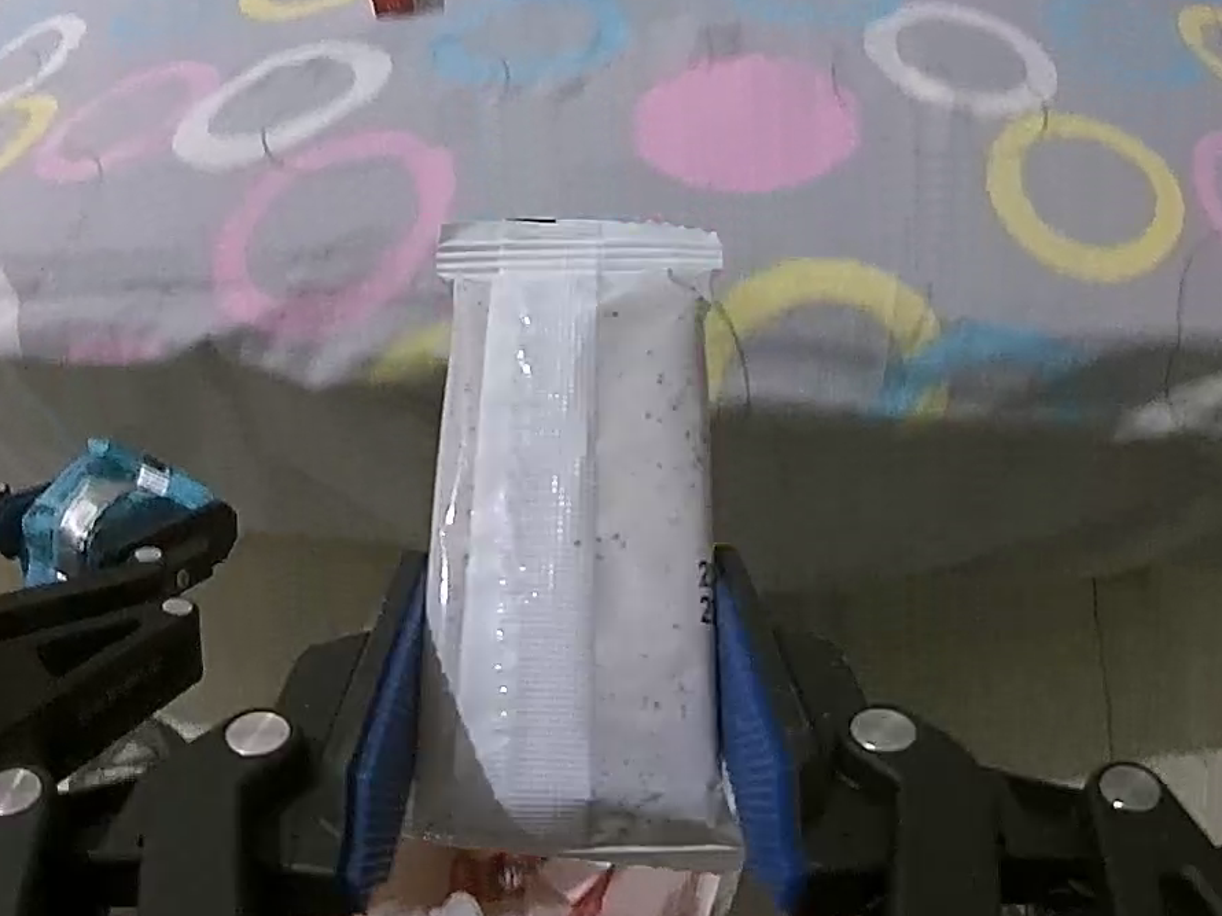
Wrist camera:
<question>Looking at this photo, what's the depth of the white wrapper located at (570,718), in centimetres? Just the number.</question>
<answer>9.5</answer>
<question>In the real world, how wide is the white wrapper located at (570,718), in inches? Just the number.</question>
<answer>1.4</answer>
